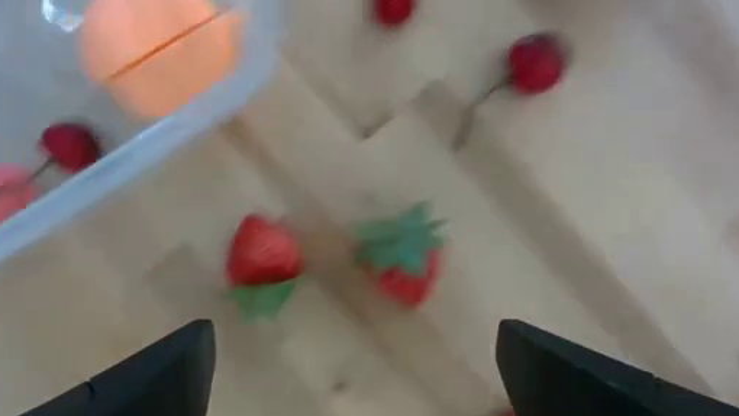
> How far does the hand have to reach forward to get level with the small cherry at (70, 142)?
10.6cm
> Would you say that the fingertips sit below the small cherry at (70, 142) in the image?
yes
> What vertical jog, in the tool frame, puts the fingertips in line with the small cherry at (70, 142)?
up 3.3cm
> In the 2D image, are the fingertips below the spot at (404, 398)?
no
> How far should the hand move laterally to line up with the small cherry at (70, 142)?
left 11.8cm
